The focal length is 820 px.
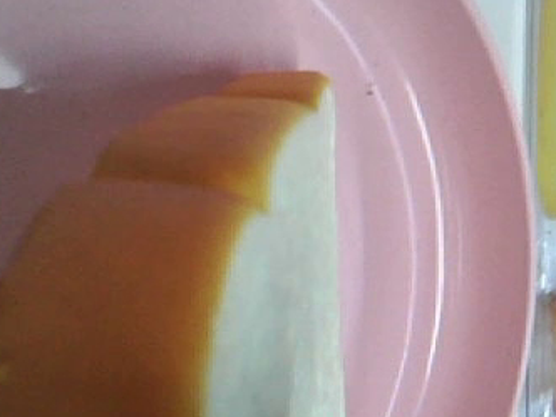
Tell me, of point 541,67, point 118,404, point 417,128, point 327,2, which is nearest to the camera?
point 118,404

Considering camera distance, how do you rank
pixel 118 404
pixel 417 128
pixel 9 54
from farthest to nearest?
1. pixel 417 128
2. pixel 9 54
3. pixel 118 404

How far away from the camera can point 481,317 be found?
0.234m

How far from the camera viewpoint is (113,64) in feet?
0.549

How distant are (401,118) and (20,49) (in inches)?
3.88

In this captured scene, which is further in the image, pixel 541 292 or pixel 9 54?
pixel 541 292

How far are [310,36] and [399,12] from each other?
2.3 cm

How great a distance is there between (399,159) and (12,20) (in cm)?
10.5

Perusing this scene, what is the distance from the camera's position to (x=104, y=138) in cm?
16.8

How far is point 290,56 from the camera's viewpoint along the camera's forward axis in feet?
0.641

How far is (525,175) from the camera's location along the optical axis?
218mm

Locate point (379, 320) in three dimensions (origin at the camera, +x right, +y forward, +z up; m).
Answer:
(0.028, 0.227, -0.031)

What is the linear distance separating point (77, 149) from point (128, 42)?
0.077ft

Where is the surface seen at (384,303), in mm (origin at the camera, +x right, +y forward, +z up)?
(29, 228, -27)

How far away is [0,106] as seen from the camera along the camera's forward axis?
0.154 meters

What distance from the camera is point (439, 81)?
211 millimetres

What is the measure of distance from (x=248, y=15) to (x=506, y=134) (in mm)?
76

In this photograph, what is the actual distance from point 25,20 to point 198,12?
0.122 feet

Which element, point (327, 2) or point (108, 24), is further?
point (327, 2)

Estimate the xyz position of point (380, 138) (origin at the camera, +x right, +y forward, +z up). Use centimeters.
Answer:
(2.7, 21.6, 1.9)

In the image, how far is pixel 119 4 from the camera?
0.547 ft

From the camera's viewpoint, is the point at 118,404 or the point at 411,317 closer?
the point at 118,404

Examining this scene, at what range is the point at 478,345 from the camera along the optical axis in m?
0.234
